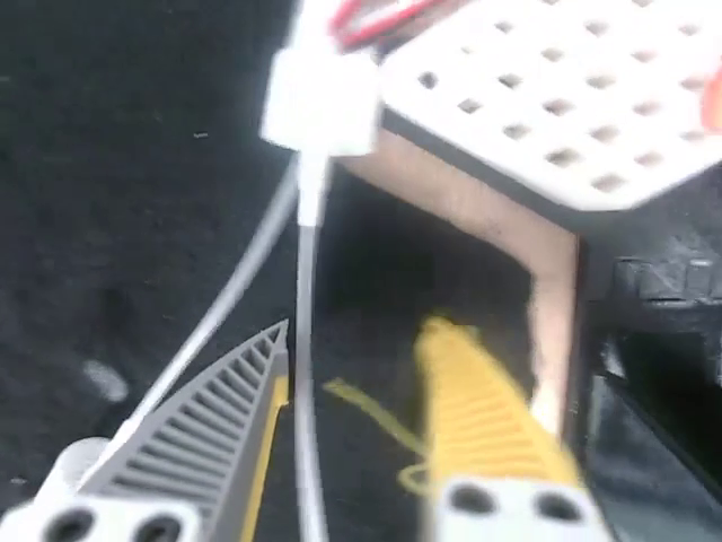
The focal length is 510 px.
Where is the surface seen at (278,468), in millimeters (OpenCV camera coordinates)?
(-20, 59, 149)

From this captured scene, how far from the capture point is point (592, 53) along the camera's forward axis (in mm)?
107

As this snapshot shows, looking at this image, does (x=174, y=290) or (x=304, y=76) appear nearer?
(x=304, y=76)

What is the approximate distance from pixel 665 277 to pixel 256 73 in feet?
0.385

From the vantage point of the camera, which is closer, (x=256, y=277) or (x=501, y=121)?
(x=501, y=121)

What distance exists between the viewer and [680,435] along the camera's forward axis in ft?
0.456

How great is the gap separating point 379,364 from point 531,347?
4.1cm

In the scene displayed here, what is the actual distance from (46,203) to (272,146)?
0.214ft

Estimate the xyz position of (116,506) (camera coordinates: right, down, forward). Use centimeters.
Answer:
(-3.2, 3.4, 7.2)

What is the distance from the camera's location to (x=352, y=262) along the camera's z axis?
138mm

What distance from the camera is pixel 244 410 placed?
0.099 metres

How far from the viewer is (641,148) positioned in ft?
0.357

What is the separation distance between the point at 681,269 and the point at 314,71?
0.345ft

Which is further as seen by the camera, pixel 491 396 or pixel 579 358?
pixel 579 358

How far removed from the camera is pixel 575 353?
141 millimetres

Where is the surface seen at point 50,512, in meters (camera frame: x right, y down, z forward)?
(-0.040, 0.034, 0.070)

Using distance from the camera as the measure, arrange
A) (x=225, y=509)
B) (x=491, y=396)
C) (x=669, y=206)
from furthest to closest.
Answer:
(x=669, y=206) → (x=491, y=396) → (x=225, y=509)

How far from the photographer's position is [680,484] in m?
0.141

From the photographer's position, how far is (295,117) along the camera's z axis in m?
0.108

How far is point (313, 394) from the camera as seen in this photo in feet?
0.473

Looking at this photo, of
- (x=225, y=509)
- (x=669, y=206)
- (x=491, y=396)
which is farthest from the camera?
(x=669, y=206)

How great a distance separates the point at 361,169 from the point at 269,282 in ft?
0.129

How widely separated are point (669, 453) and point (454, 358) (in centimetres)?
7.5
